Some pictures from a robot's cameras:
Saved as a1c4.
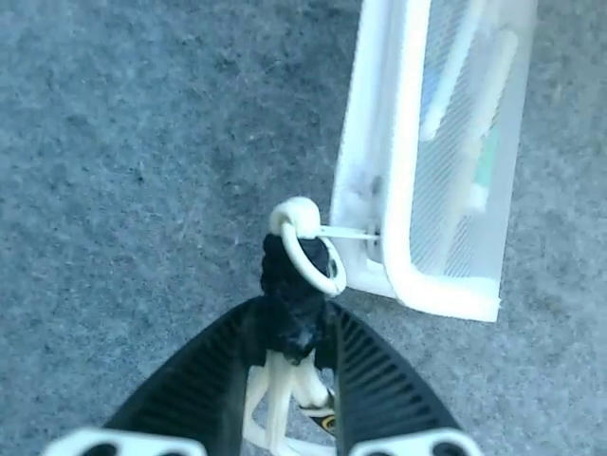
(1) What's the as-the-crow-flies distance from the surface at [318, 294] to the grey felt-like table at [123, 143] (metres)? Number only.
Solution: 0.130
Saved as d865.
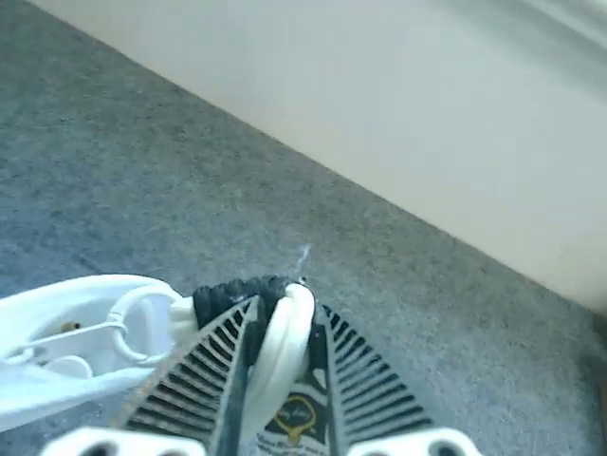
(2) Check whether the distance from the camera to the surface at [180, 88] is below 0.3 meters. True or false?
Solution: false
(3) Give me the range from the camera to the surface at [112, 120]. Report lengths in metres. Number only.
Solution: 0.430
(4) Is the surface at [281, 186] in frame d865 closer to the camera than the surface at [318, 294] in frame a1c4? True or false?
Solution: false
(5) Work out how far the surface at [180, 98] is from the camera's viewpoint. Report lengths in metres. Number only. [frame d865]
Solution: 0.482
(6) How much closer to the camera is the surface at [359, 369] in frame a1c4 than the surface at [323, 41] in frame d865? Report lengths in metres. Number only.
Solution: 0.301
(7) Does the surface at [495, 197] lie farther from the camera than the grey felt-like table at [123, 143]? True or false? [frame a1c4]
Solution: true
